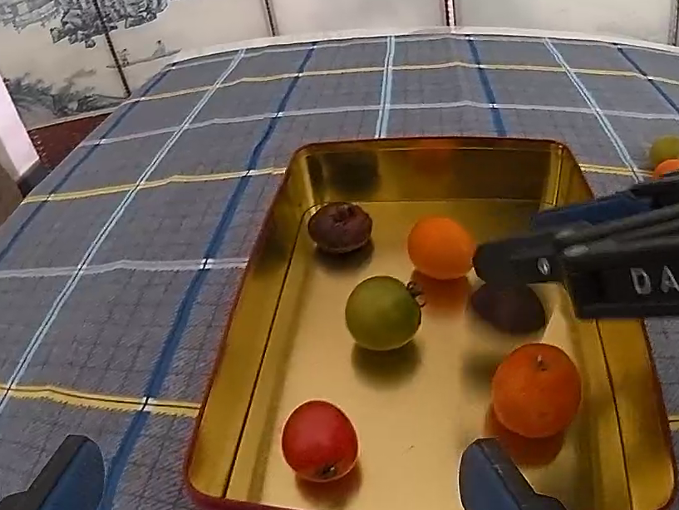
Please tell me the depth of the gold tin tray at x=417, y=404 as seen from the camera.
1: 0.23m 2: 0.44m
1
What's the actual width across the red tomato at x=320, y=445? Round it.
0.03m
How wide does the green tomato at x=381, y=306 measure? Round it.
0.03m
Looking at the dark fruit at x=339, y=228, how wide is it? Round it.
0.04m
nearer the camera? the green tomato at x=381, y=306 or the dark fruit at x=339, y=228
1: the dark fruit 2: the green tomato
2
